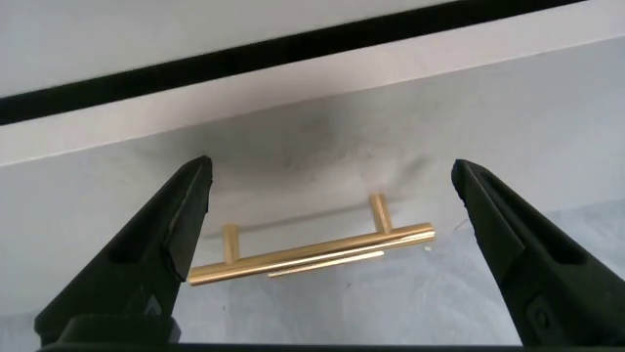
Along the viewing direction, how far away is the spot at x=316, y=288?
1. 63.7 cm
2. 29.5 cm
1
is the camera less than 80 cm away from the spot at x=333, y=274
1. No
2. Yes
2
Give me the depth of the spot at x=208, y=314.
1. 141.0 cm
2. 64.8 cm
2
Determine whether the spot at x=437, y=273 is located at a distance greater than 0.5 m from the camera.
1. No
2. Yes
2
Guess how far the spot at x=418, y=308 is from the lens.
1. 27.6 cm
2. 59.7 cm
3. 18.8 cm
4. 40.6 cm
2
